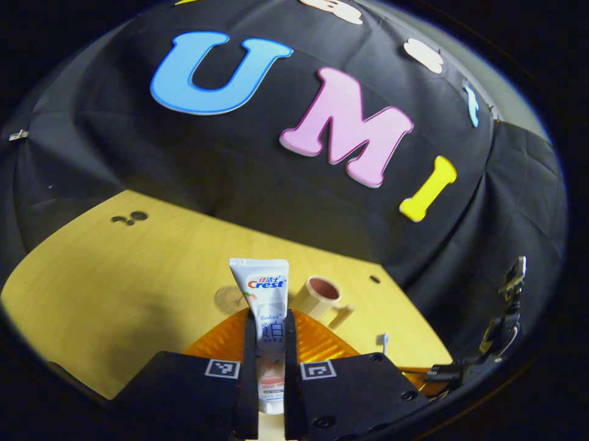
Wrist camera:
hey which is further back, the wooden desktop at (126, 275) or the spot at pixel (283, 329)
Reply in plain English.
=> When the wooden desktop at (126, 275) and the spot at pixel (283, 329) are compared by camera distance, the farther is the wooden desktop at (126, 275).
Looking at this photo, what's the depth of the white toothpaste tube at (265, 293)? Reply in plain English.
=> From the lens, the white toothpaste tube at (265, 293) is about 4.6 inches away.
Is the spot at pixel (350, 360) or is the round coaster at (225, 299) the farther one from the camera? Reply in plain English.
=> Comparing the round coaster at (225, 299) and the spot at pixel (350, 360), the more distant object is the round coaster at (225, 299).
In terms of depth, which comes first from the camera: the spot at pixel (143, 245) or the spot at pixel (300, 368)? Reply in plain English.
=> The nearer to the camera, of the spot at pixel (143, 245) and the spot at pixel (300, 368), is the spot at pixel (300, 368).
